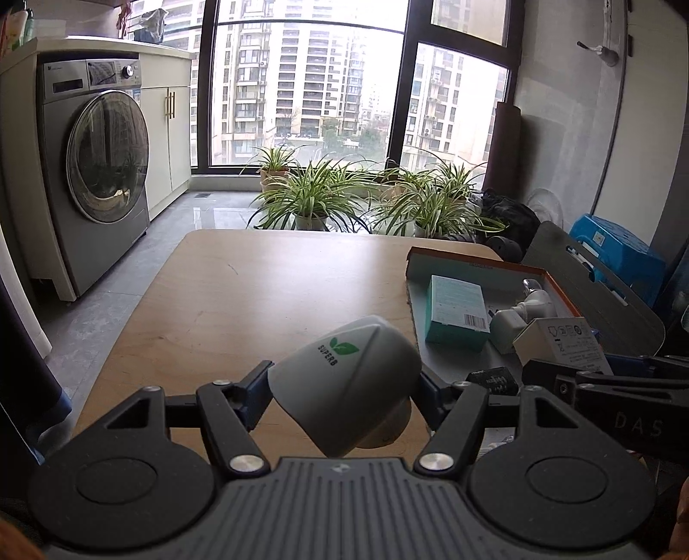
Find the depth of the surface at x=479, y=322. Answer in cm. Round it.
33 cm

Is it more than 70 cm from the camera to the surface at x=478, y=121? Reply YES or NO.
YES

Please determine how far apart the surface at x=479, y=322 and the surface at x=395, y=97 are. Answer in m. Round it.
1.77 m

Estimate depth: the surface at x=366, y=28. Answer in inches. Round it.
54 in

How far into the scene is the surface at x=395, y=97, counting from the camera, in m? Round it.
1.62 m

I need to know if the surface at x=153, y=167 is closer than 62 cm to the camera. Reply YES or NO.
NO

